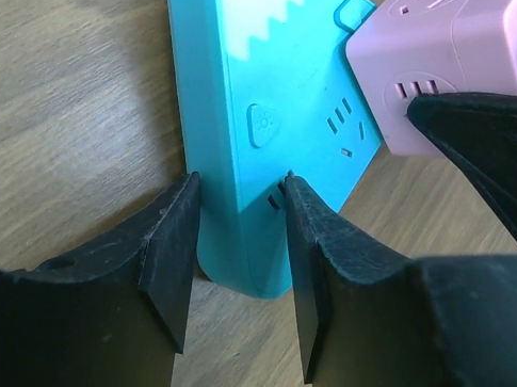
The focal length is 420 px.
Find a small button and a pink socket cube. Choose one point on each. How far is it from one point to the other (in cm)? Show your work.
Small button: at (262, 117), depth ~ 14.3 cm
Pink socket cube: at (481, 25), depth ~ 12.7 cm
Difference in the image plane ~ 7.3 cm
Depth difference = 14.3 - 12.7 = 1.6 cm
Total distance = sqrt(difference in the image plane**2 + depth difference**2) = sqrt(7.3**2 + 1.6**2) = 7.5 cm
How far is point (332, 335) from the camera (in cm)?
6.2
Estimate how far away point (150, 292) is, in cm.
8.0
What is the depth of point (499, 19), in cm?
12.4
